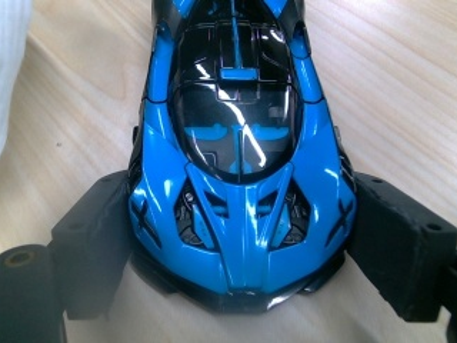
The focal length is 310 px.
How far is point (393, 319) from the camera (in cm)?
9.3
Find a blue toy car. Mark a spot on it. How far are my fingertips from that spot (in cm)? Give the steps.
Where the fingertips would meet: pixel (234, 189), depth ≈ 11.2 cm
Blue toy car: pixel (242, 203), depth ≈ 7.8 cm
Ahead = object depth - fingertip depth = 7.8 - 11.2 = -3.4 cm
Right of the fingertips ≈ -0.1 cm
Down from the fingertips ≈ 0.2 cm
Distance = √(ahead² + right² + down²) = √((-3.4)² + (-0.1)² + 0.2²) = 3.4 cm
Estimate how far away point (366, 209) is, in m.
0.077
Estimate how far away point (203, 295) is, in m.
0.074
